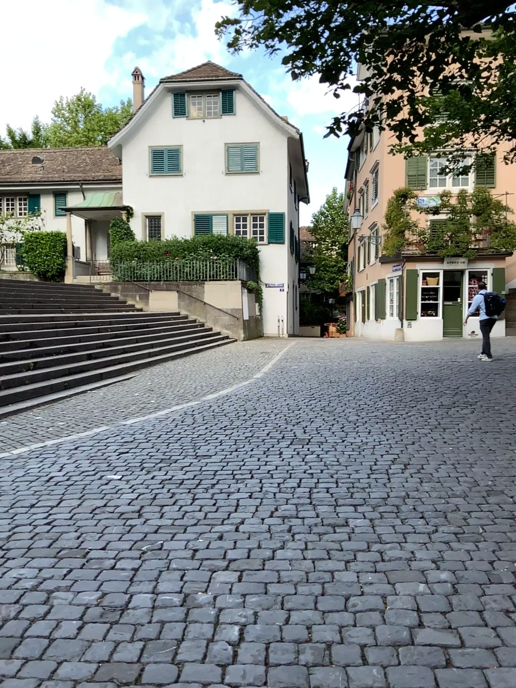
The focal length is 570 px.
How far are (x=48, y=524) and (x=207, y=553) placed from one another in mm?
1186

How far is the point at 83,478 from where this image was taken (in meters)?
4.69

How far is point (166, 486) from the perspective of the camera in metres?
4.46

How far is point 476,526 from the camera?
3.49 meters

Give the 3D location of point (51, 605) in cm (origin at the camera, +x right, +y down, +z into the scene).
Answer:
(-100, 126, 275)

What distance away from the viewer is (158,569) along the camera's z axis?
3068mm

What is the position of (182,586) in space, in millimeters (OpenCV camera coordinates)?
(-386, 1232, 2883)

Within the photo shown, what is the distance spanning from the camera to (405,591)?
2.78 metres

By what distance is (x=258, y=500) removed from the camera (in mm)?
4109

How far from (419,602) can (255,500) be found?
163cm

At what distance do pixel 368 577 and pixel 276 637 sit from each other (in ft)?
2.28

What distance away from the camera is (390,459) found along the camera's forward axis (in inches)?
194

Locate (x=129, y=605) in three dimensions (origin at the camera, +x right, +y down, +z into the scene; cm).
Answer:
(-62, 125, 272)

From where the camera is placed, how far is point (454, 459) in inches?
189

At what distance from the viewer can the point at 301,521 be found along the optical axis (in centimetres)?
370
